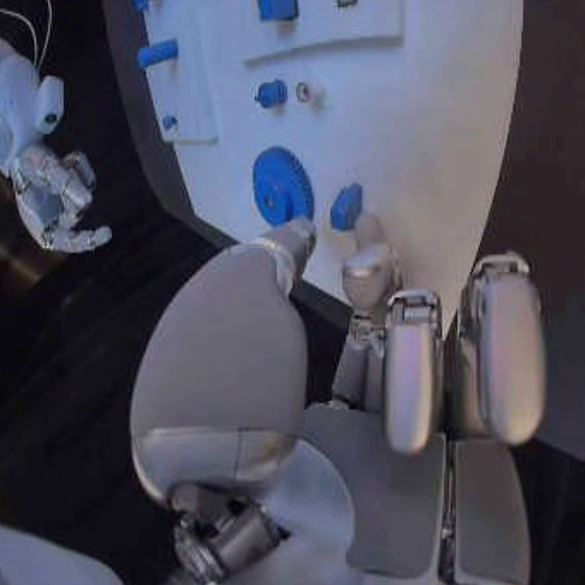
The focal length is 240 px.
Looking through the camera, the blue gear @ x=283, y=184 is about 18 centimeters away.
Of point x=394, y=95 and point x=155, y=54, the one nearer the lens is point x=394, y=95.
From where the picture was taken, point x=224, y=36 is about 14 centimeters away.
